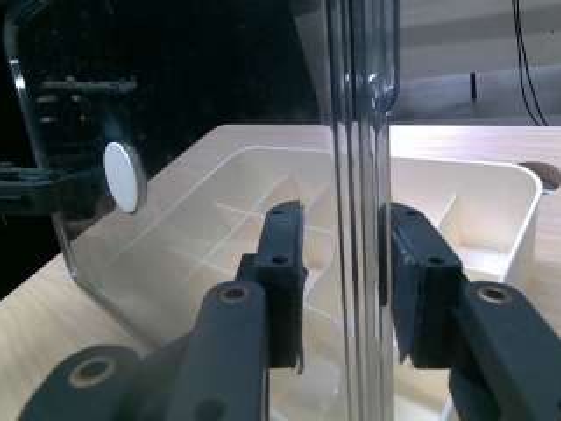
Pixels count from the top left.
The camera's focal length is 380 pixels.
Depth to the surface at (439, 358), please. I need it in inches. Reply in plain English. The camera is separated from the surface at (439, 358) by 3.0 inches.
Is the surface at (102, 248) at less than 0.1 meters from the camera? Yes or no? No.
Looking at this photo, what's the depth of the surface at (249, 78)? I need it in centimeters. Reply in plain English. The range from the camera to the surface at (249, 78) is 12.5 centimeters.
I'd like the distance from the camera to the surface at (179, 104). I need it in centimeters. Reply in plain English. The camera sees the surface at (179, 104) at a depth of 17.6 centimeters.
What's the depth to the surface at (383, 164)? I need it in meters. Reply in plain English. The distance from the camera to the surface at (383, 164) is 0.079 meters.
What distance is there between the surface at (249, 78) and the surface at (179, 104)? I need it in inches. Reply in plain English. Taking depth into account, the surface at (249, 78) and the surface at (179, 104) are 2.5 inches apart.
